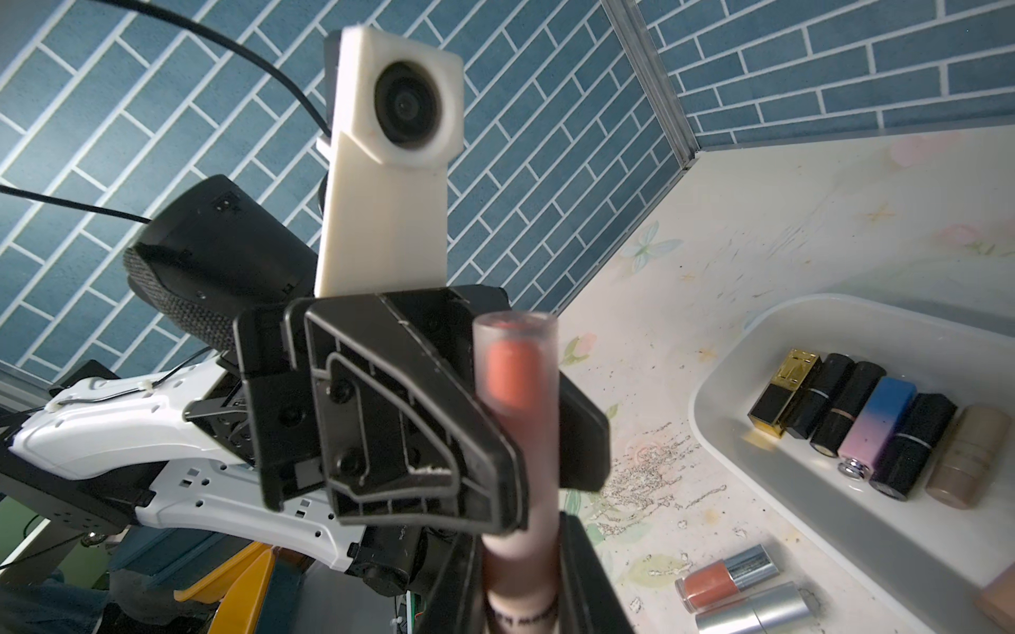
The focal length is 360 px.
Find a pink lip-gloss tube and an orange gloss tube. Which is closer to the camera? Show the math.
Pink lip-gloss tube: at (872, 430), depth ≈ 27.0 cm
Orange gloss tube: at (523, 599), depth ≈ 7.0 cm
Comparison: 7.0 < 27.0
Closer: orange gloss tube
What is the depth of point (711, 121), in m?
0.66
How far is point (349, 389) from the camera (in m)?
0.10
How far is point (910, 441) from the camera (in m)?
0.26
